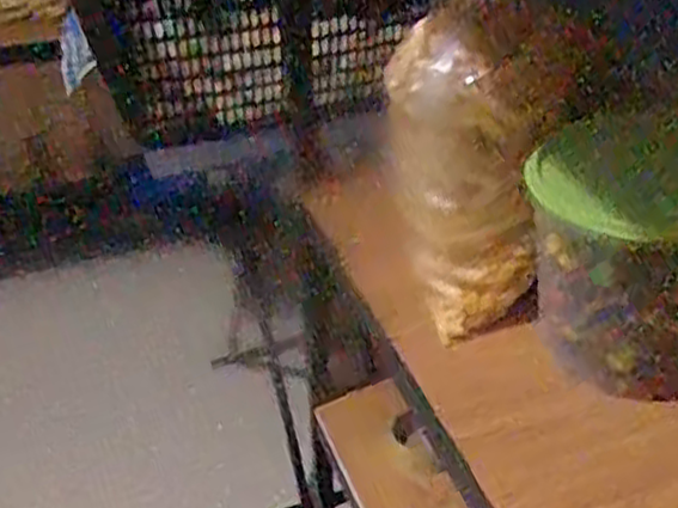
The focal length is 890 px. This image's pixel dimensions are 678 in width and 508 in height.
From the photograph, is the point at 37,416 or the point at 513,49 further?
the point at 37,416

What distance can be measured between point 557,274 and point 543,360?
0.086 m

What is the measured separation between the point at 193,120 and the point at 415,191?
28.0 centimetres

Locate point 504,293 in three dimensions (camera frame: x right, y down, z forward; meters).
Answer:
(0.163, 0.039, 0.874)

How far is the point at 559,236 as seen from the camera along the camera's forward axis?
77.4 cm

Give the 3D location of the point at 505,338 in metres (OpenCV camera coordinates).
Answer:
(0.158, 0.081, 0.843)

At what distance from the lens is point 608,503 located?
0.706 m

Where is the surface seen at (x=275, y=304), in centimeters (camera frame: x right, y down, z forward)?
(-6.7, 5.3, 94.3)

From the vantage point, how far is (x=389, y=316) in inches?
35.88

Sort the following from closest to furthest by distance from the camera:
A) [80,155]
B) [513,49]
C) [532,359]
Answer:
[80,155]
[513,49]
[532,359]

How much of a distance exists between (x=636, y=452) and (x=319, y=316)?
0.362 meters

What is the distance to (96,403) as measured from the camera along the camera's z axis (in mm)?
913

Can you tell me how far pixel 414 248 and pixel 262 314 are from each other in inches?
7.24

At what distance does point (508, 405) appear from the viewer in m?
0.818

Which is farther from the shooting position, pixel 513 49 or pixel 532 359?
pixel 532 359

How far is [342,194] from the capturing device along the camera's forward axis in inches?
34.97

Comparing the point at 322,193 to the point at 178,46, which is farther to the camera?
the point at 322,193

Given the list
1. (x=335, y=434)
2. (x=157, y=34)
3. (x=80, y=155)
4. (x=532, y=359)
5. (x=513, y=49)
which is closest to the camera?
(x=157, y=34)

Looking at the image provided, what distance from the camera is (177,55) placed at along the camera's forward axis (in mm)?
525

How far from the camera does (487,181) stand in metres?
0.823

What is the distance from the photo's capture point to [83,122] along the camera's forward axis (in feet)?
1.881

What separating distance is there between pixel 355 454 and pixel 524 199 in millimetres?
402

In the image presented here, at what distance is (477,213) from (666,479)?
11.29 inches
